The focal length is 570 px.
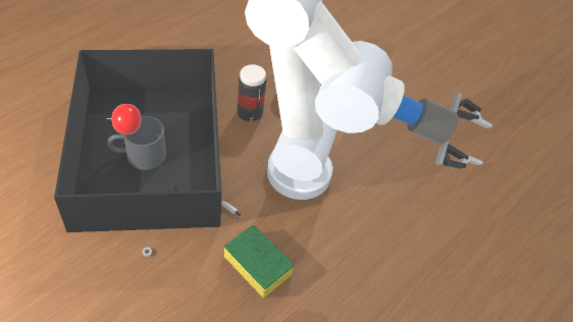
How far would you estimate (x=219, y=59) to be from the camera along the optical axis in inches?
56.70

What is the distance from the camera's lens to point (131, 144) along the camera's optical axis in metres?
1.137

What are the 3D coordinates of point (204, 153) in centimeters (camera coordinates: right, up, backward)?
(-18.0, 1.7, -124.1)

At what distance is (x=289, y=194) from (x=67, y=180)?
443 millimetres

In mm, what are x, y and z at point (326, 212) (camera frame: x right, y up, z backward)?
(82, -106, -1182)

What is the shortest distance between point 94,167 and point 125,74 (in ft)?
0.818

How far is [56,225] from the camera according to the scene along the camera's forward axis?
109.3 cm

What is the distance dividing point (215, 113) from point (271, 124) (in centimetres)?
19.4

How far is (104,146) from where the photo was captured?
1.224 meters

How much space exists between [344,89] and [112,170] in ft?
1.844

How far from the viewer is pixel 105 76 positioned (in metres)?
1.302

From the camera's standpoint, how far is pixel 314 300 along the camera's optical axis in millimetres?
1058

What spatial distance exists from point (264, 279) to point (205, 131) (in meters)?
0.403

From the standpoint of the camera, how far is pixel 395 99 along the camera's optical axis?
92.8cm

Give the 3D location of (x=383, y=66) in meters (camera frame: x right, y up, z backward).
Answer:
(0.159, 0.154, -0.937)

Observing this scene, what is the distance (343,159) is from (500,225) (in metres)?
0.349

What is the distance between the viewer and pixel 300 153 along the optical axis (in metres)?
1.093

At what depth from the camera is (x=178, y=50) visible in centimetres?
126.9
